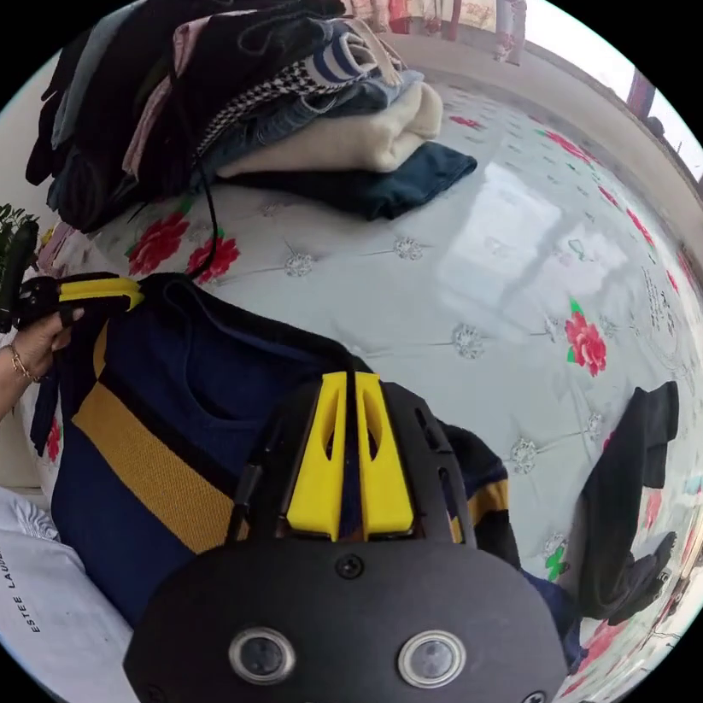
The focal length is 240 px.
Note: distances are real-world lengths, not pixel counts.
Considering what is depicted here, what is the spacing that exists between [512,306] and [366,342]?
194 millimetres

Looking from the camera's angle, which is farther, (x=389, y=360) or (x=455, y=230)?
(x=455, y=230)

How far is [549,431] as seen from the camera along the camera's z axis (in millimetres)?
212

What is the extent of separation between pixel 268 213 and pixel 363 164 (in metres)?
0.162

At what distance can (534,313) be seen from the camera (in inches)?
10.31

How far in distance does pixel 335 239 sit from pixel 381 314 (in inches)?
5.09

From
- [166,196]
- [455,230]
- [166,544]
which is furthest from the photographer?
[166,196]

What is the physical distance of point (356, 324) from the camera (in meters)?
0.262

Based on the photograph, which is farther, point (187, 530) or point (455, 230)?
point (455, 230)

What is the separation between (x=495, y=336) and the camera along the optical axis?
252 millimetres

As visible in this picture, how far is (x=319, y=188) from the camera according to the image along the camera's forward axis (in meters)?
0.317

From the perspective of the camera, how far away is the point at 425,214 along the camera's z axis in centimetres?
32.0

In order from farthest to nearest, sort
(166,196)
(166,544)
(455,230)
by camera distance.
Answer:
(166,196), (455,230), (166,544)

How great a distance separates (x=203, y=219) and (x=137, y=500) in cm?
45.9

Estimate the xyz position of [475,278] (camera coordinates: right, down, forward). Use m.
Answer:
(0.157, -0.094, 0.279)

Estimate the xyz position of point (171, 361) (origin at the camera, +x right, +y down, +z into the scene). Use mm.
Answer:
(-224, 7, 247)

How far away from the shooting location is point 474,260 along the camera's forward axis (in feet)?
0.947

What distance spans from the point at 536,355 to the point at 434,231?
20.9cm

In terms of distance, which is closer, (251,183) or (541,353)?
(541,353)

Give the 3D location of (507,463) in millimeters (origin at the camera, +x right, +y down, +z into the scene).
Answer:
(166, 111, 204)

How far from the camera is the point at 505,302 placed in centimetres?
26.7

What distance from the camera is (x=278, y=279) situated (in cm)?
28.9

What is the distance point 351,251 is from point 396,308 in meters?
0.100
